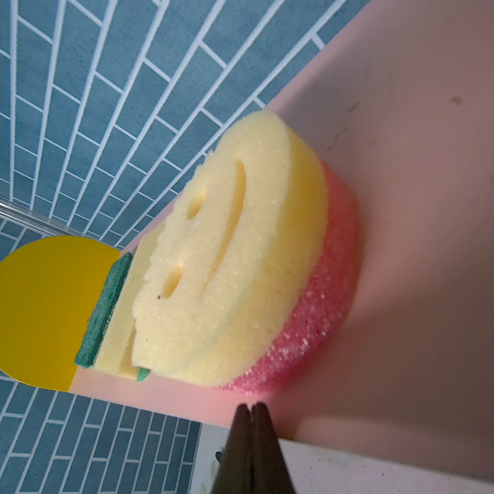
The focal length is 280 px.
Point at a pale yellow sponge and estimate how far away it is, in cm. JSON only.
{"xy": [237, 251], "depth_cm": 8.9}
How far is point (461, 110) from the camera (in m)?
0.086
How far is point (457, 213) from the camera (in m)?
0.076
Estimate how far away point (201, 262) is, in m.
0.104
